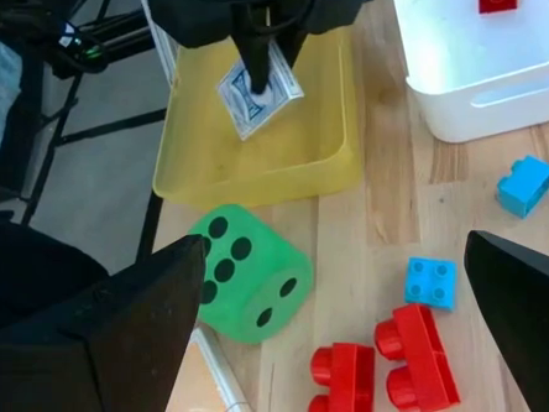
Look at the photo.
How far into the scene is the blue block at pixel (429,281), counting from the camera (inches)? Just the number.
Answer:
11.1
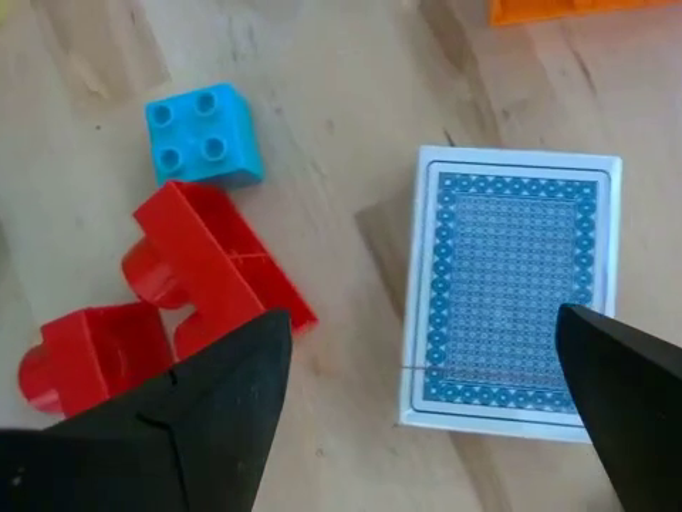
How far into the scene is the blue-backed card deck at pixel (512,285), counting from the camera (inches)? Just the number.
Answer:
5.8
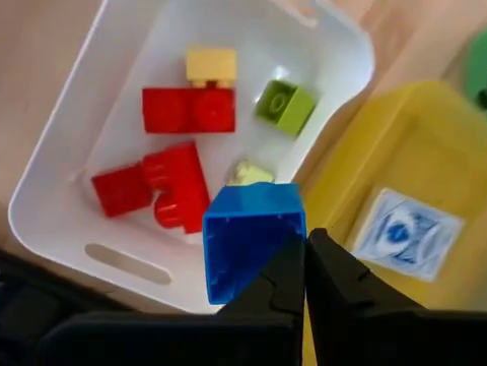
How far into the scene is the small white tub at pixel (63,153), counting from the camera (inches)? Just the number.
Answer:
8.2
